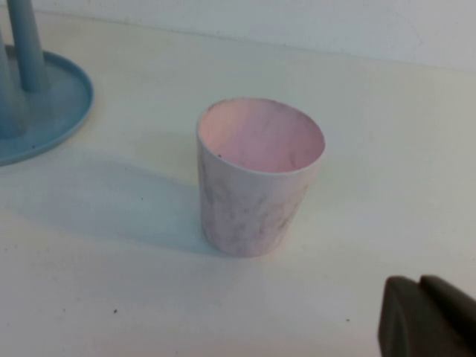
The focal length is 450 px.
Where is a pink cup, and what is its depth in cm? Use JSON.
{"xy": [256, 175], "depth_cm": 24.2}
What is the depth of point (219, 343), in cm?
25.3
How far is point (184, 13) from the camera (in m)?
0.55
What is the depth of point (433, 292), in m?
0.10
